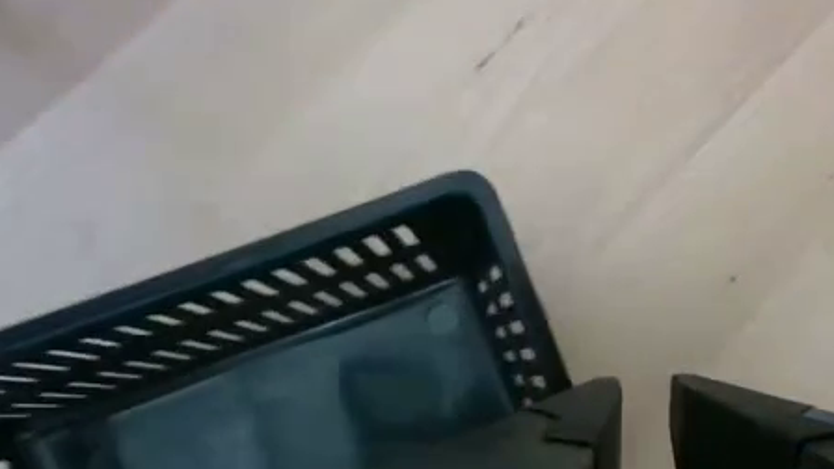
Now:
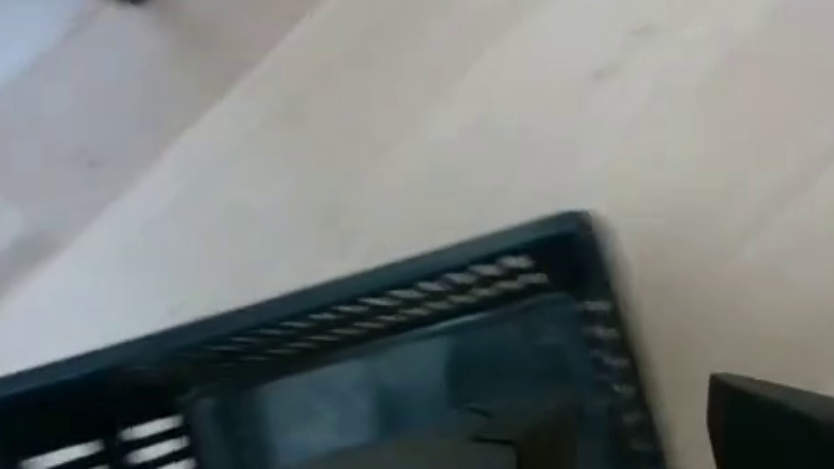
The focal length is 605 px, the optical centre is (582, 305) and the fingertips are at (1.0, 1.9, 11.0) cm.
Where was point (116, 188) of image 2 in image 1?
out of view
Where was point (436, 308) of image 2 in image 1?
[320, 301]
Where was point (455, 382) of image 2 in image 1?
[347, 390]
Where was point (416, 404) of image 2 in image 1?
[303, 420]
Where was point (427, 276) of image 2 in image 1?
[317, 249]
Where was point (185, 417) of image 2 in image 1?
[14, 463]
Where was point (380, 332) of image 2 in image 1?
[260, 341]
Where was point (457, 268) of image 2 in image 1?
[349, 240]
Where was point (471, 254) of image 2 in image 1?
[365, 218]
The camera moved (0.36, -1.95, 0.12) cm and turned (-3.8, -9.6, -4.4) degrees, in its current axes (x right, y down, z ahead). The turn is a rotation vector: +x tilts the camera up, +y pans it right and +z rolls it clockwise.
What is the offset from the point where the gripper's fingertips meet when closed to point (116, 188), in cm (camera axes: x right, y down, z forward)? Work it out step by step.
Match in image 1: out of view, so can't triangulate
Depth ≈ 18.2 cm
Right of the camera ≈ -14.2 cm
Down from the camera ≈ -3.6 cm
From the fingertips = (right, down, depth) - fingertips = (-14.2, -3.6, 18.2) - (1.0, 1.9, 11.0) = (-15.2, -5.5, 7.2) cm
Is that point where the fingertips would close? no
